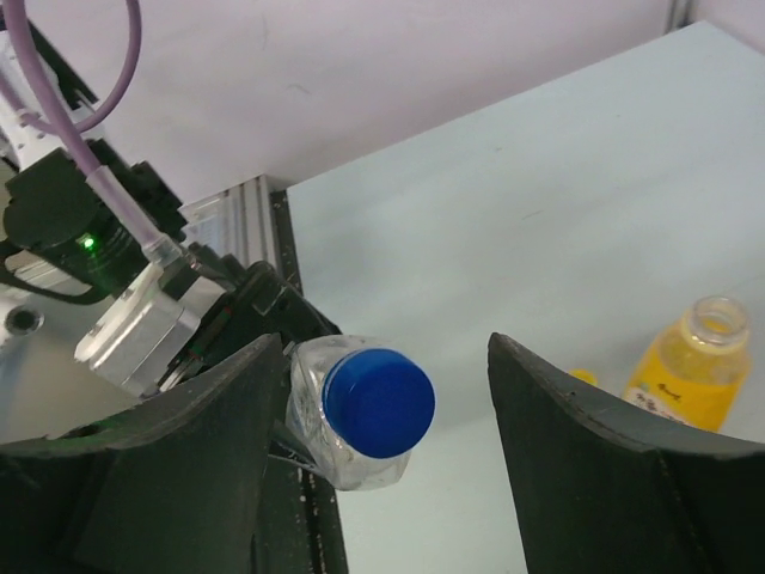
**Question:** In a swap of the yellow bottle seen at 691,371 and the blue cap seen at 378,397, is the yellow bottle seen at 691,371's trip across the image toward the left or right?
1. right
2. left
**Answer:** 2.

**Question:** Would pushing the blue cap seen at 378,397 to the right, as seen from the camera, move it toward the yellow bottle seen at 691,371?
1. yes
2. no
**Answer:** 1.

